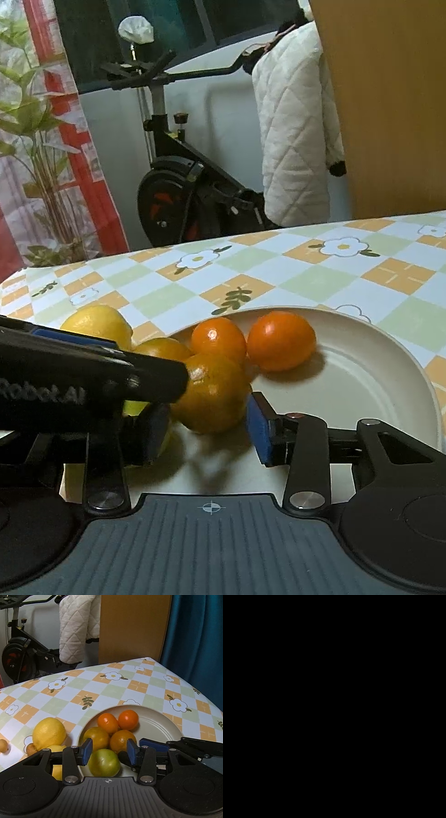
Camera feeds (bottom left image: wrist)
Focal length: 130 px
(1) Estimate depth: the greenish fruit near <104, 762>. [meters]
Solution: 0.157 m.
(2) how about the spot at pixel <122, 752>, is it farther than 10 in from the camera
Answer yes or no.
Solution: No.
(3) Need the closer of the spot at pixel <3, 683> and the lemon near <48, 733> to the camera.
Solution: The lemon near <48, 733>.
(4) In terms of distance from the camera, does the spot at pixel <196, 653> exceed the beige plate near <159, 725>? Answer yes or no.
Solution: Yes.
